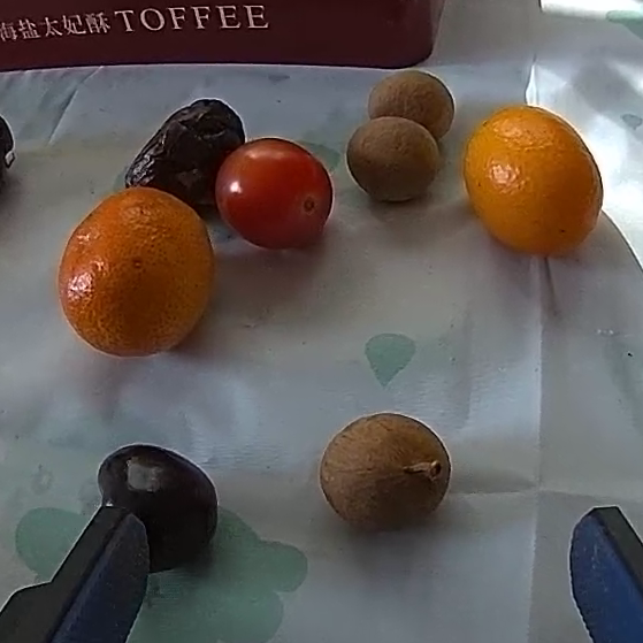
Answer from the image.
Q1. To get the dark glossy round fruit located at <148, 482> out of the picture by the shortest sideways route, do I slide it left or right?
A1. left

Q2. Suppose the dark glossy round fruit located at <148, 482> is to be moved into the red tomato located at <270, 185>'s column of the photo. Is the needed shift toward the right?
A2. yes

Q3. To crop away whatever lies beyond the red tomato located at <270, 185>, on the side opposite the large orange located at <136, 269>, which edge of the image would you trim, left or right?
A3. right

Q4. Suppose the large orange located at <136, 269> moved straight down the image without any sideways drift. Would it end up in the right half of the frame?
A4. no

